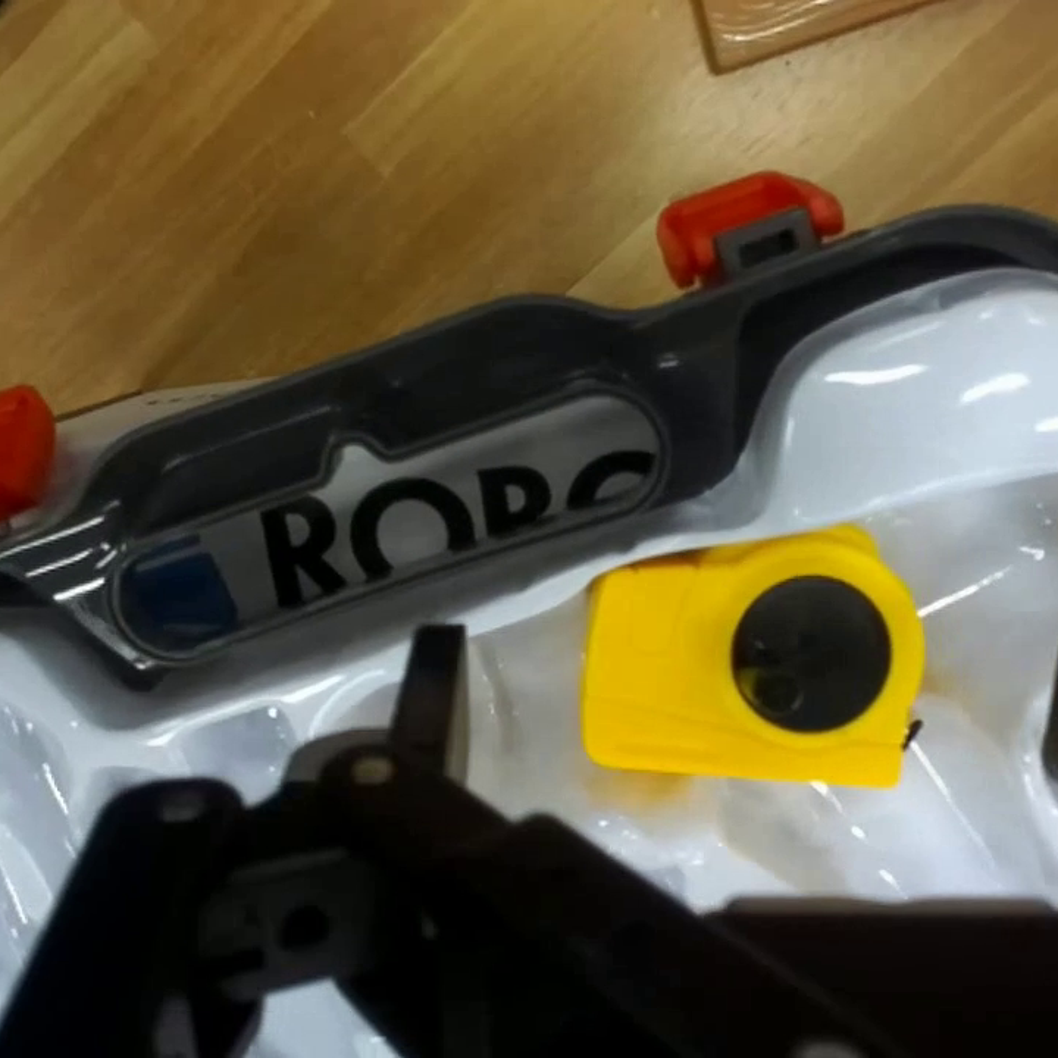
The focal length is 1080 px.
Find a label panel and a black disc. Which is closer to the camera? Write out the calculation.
Label panel: at (415, 520), depth ≈ 24.5 cm
Black disc: at (754, 660), depth ≈ 20.9 cm
Compare the depths: 20.9 < 24.5
Closer: black disc
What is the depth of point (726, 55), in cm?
31.7
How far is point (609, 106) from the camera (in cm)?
32.4
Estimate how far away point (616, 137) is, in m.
0.327
